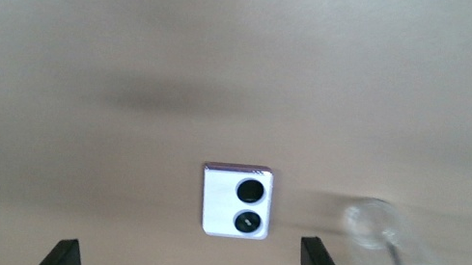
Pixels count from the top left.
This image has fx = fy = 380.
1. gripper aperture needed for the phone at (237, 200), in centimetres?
Around 7.8 cm, I'd say.
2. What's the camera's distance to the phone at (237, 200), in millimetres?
It's 421 mm away.
